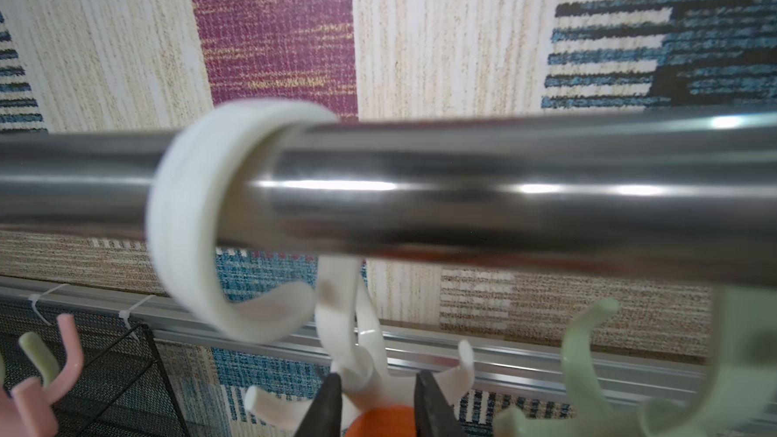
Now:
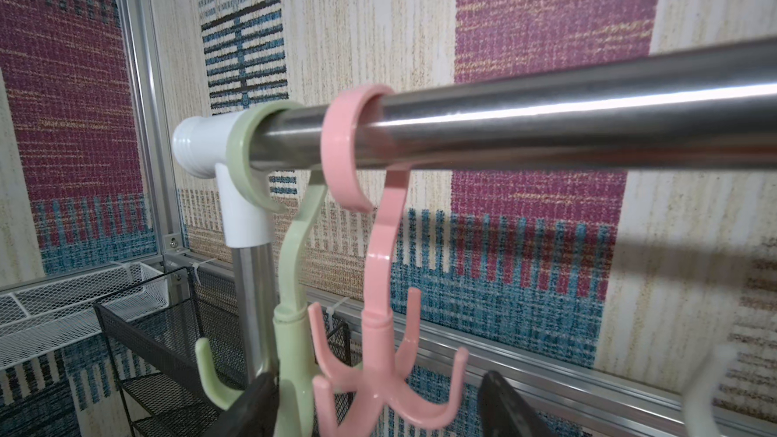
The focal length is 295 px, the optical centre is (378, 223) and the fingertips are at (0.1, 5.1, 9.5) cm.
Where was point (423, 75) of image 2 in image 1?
[174, 59]
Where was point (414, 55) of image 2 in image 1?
[159, 35]
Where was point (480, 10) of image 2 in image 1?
out of view
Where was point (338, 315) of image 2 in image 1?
[136, 317]
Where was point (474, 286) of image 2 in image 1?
[271, 266]
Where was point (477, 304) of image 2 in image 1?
[277, 281]
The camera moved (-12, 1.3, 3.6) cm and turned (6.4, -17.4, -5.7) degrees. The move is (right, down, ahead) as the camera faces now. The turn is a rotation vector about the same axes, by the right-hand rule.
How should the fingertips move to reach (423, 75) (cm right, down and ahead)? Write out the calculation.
Same point in image 1: (174, 59)
Lens distortion: small
With the camera's turn undone = (174, 59) rotated by (-6.4, 17.4, 5.7) degrees = (305, 106)
Shift in x = 305 - 423 = -118 px
Pixels from centre = 305 - 378 = -73 px
Depth = (focal length * move right - pixels from centre * move ahead) / shift = (295 * (-12) - (-73) * 3.6) / (-118) = (-3540 - (-262.8)) / (-118) = -3277.2 / (-118) = 27.8 cm
Right of the camera: about 4.2 cm
Down from the camera: about -13.0 cm
Offset = (right, down, depth) - fingertips = (4.2, -13.0, 27.8) - (0.1, 5.1, 9.5) = (4.1, -18.1, 18.3) cm
Would closing now pinch that exact spot? no
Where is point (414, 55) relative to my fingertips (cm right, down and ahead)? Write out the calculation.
Same point in image 1: (159, 35)
Lens distortion: small
With the camera's turn undone = (159, 35) rotated by (-6.4, 17.4, 5.7) degrees = (297, 88)
Shift in x = 297 - 414 = -117 px
Pixels from centre = 297 - 378 = -81 px
Depth = (focal length * move right - pixels from centre * move ahead) / shift = (295 * (-12) - (-81) * 3.6) / (-117) = (-3540 - (-291.6)) / (-117) = -3248.4 / (-117) = 27.8 cm
Right of the camera: about 3.4 cm
Down from the camera: about -14.7 cm
Offset = (right, down, depth) - fingertips = (3.4, -14.7, 27.8) - (0.1, 5.1, 9.5) = (3.3, -19.8, 18.3) cm
Would closing now pinch that exact spot? no
